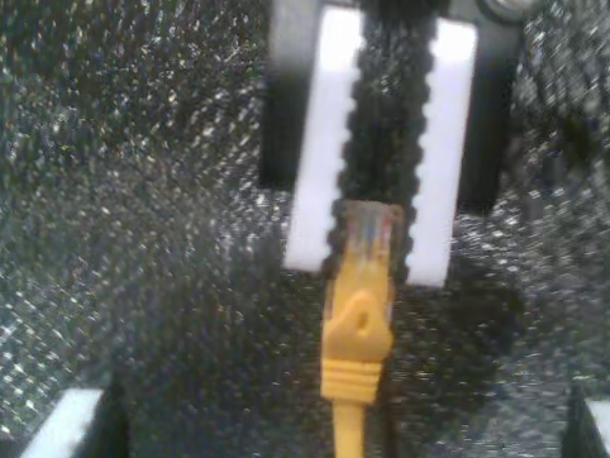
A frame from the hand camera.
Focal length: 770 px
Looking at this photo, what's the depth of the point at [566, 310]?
0.378 m
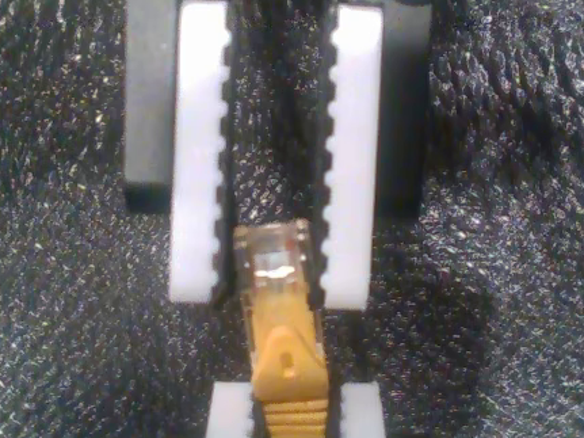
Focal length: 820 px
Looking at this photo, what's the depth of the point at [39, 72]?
0.414 m
